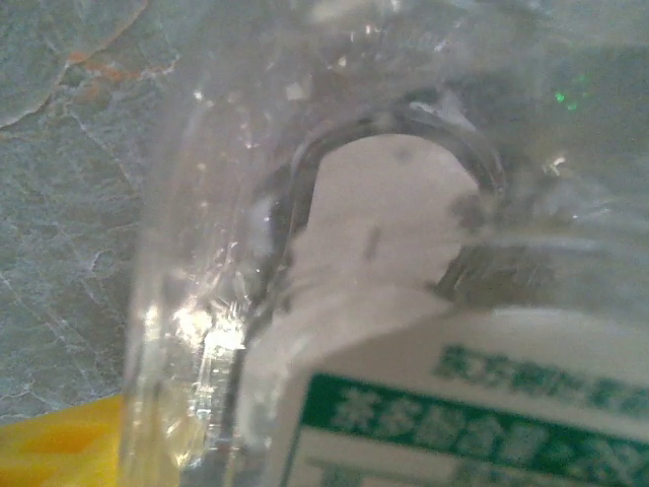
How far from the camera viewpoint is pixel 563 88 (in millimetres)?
70

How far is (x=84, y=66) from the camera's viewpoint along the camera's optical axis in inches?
2.94

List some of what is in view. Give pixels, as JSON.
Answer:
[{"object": "clear bottle", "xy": [406, 254]}]

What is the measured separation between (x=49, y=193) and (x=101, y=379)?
0.05 m

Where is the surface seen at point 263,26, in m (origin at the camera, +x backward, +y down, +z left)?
(-0.069, -0.038, 0.010)

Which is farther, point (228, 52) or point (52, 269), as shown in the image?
point (52, 269)

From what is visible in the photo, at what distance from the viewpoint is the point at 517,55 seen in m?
0.07

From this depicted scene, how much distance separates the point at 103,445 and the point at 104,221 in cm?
4.6

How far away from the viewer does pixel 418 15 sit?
2.61 inches

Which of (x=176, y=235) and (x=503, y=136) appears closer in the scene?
(x=503, y=136)

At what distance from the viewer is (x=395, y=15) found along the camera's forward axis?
0.07 metres

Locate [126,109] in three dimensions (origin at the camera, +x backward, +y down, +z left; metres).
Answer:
(-0.077, -0.026, 0.038)

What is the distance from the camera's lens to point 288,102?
78mm

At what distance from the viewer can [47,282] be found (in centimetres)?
9.5

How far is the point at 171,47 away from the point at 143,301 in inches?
2.39

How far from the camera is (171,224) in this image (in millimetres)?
95

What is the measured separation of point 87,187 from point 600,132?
0.334 ft
